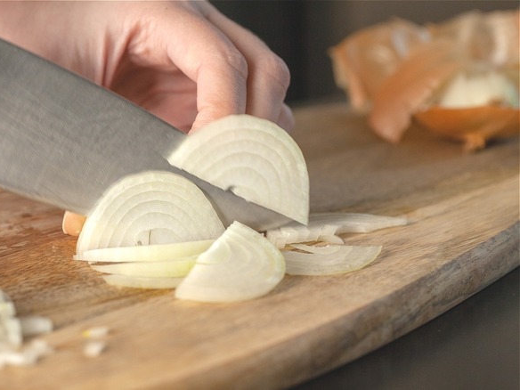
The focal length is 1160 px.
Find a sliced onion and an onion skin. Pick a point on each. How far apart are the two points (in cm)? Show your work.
Sliced onion: at (150, 214), depth ≈ 46.7 cm
Onion skin: at (411, 88), depth ≈ 69.7 cm
Offset in the image plane ≈ 16.9 cm
Depth offset = 69.7 - 46.7 = 23.0 cm
Distance = sqrt(offset in the image plane^2 + depth offset^2) = sqrt(16.9^2 + 23.0^2) = 28.5 cm
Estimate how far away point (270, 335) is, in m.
0.403
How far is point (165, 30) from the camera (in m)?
0.511
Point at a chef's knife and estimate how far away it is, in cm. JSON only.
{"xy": [19, 125], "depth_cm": 47.1}
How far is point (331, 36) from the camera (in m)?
0.959
